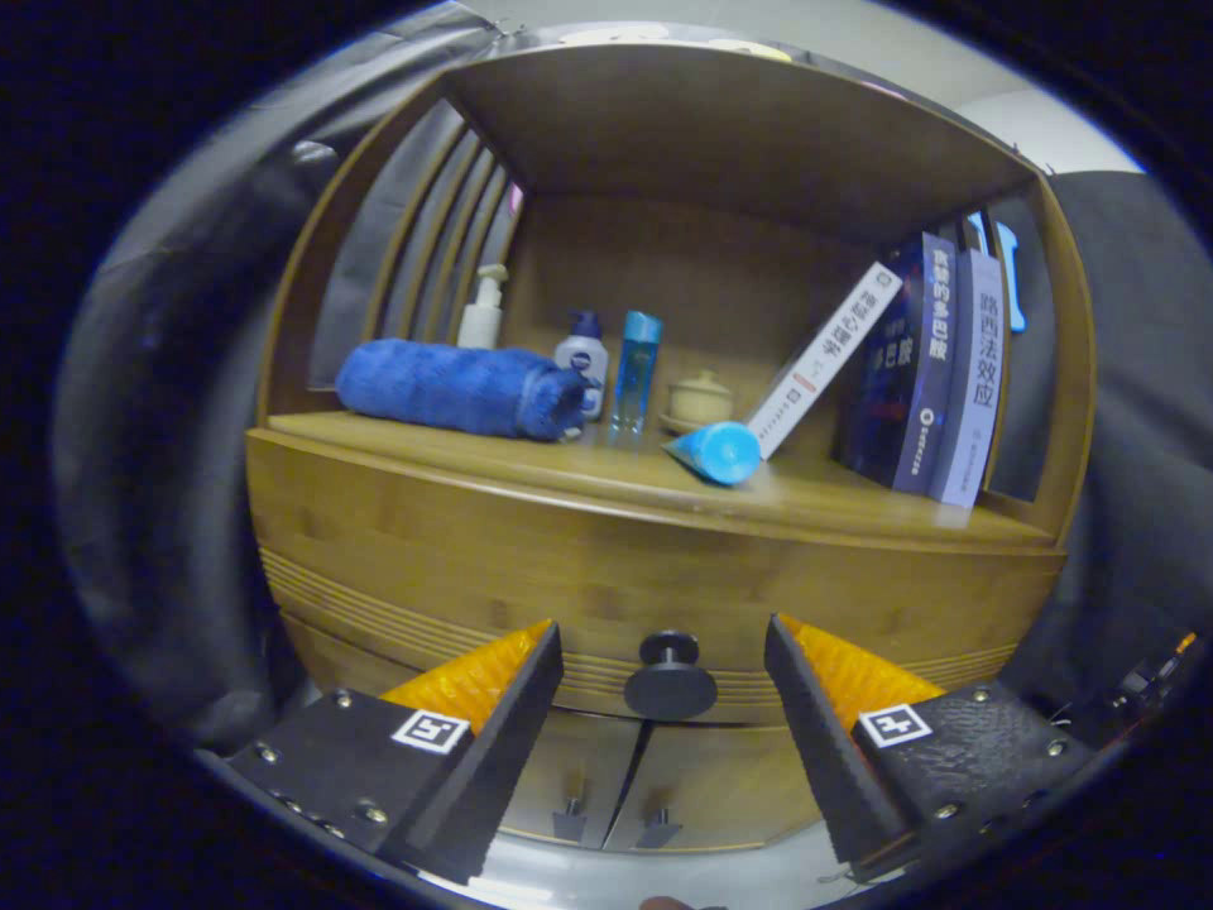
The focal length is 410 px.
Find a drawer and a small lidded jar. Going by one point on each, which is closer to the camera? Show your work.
Drawer: pixel (557, 594), depth ≈ 16.6 cm
Small lidded jar: pixel (700, 397), depth ≈ 40.3 cm
Compare the depths: 16.6 < 40.3
Closer to the camera: drawer
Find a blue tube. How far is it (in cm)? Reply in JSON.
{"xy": [717, 451], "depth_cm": 19.6}
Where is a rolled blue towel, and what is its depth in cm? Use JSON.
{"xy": [456, 387], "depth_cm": 22.1}
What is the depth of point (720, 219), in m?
0.46
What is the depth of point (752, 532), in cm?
16.7
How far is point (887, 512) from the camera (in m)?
0.21
